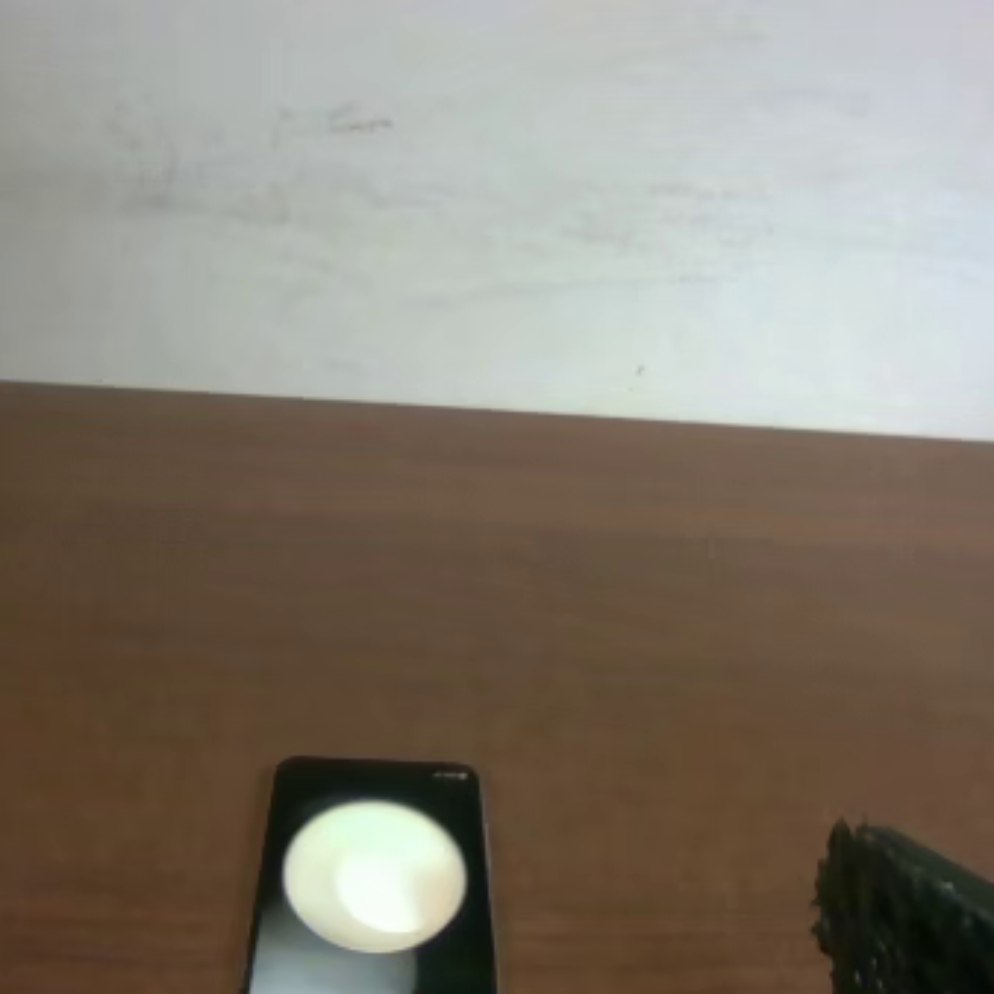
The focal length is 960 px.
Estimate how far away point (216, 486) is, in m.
0.53
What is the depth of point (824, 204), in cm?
55.7
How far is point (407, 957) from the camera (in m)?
0.28
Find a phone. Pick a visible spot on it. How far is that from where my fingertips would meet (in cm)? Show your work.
Where the fingertips would meet: pixel (388, 868), depth ≈ 9.5 cm
Phone: pixel (374, 986), depth ≈ 27.0 cm
Ahead = object depth - fingertip depth = 27.0 - 9.5 = 17.5 cm
Right of the fingertips ≈ -0.6 cm
Down from the fingertips ≈ 9.6 cm
Distance = √(ahead² + right² + down²) = √(17.5² + (-0.6)² + 9.6²) = 20.0 cm
